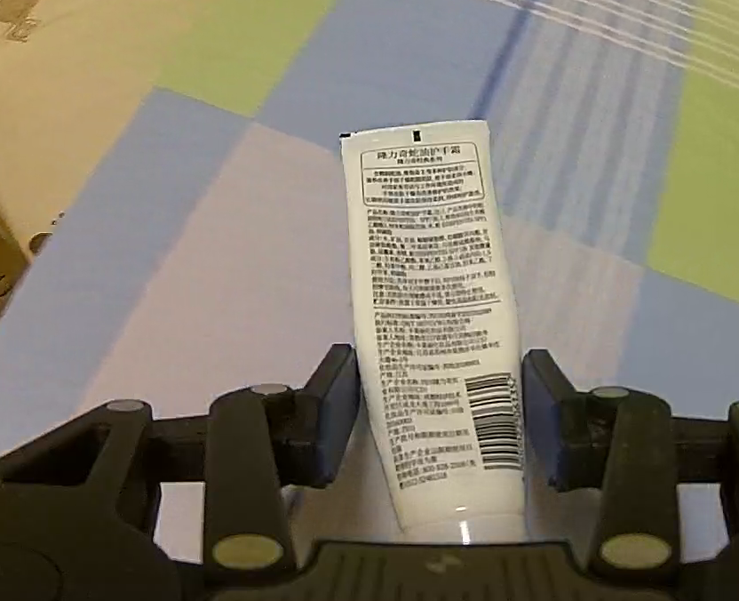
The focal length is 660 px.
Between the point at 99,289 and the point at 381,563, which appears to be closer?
the point at 381,563

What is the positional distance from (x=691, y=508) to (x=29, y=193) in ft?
1.91

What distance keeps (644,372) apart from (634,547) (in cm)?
14.4

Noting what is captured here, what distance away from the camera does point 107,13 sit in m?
0.63

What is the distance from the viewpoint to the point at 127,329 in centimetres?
21.0

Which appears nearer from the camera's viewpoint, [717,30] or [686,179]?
[686,179]

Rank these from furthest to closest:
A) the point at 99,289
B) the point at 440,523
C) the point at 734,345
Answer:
1. the point at 99,289
2. the point at 734,345
3. the point at 440,523

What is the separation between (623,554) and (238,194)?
190mm

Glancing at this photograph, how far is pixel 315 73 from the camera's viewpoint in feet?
0.80

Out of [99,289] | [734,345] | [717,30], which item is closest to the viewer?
[734,345]

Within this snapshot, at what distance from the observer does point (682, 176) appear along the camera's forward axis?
0.723 feet

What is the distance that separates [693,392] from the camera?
0.629 ft

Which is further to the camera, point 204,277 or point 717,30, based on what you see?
point 717,30

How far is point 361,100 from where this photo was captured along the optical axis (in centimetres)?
23.8

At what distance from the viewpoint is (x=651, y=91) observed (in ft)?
0.77

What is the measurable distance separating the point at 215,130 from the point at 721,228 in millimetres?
189

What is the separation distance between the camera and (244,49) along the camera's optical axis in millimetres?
251

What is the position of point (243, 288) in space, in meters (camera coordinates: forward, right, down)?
(0.214, -0.041, -0.003)

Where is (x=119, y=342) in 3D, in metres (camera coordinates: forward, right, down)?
(0.209, -0.083, 0.016)

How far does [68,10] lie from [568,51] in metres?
0.62

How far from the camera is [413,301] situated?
0.554ft

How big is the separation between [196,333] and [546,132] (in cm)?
14.1

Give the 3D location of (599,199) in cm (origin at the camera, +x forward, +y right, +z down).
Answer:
(21.9, 8.0, -3.4)
